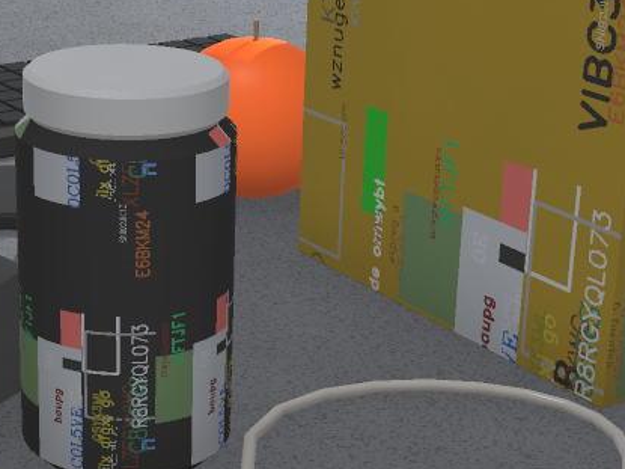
Q1. What's the range from the camera to the jar at (125, 260)?
A1. Around 48 centimeters

Q2. What's the range from the camera to point (220, 343)?
A2. Around 52 centimeters

Q3. What's the range from the camera to point (98, 128)?
A3. Around 47 centimeters

Q4. What's the range from the camera to point (576, 58)?
A4. Around 56 centimeters

Q5. What's the range from the camera to point (466, 288)?
A5. Around 63 centimeters

Q6. What's the range from the camera to point (570, 29)?
A6. Around 56 centimeters

Q7. Let me know the depth of point (103, 83).
A7. Around 48 centimeters

